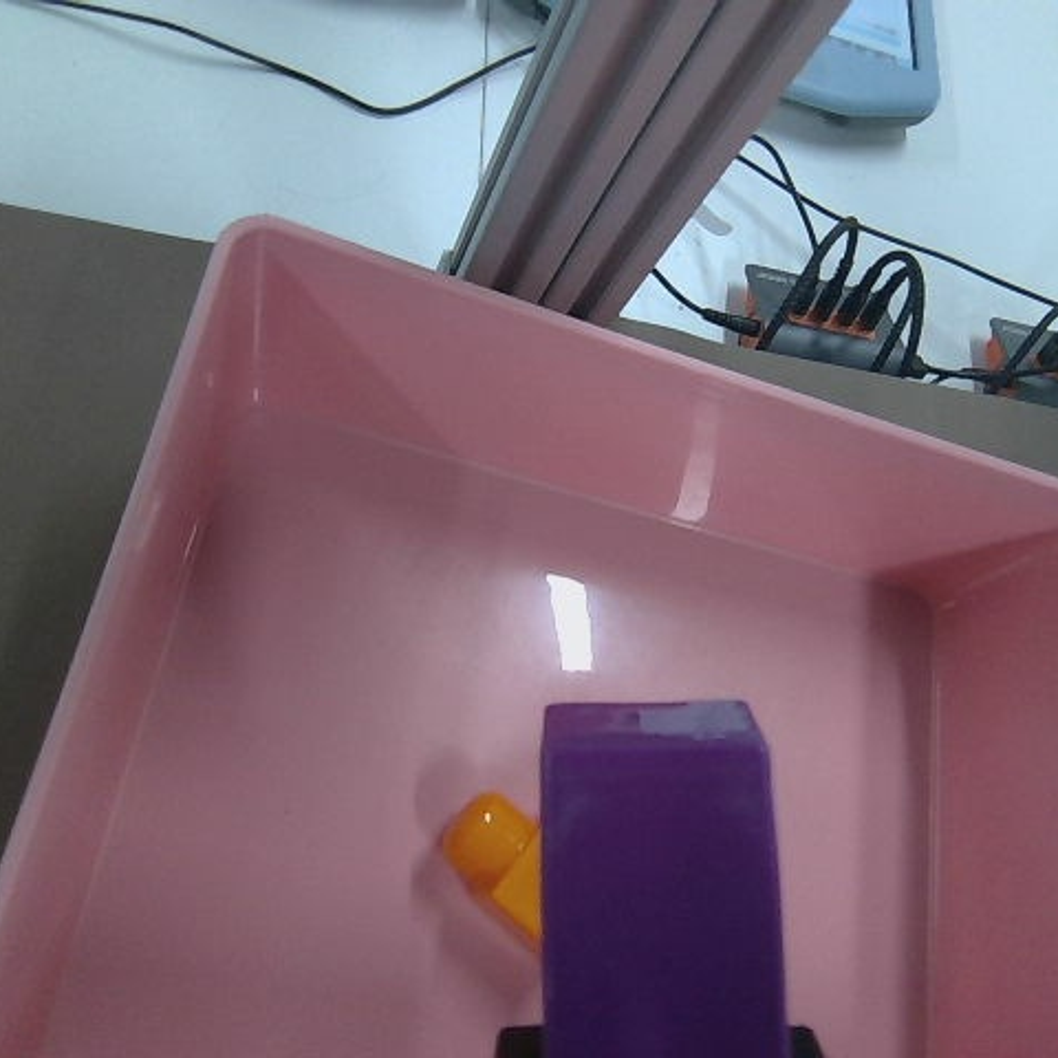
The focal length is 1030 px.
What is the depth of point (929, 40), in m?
0.693
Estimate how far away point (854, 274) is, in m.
0.649
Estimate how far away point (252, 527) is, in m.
0.358
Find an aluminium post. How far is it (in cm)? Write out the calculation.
Pixel: (607, 153)
Edges: (535, 52), (713, 185)
Size in pixels = sqrt((713 - 535)^2 + (185 - 52)^2) = 222 px
True size: about 6.6 cm
Depth = focal length * true size / size in pixels = 1030 * 6.6 / 222 = 30.6 cm
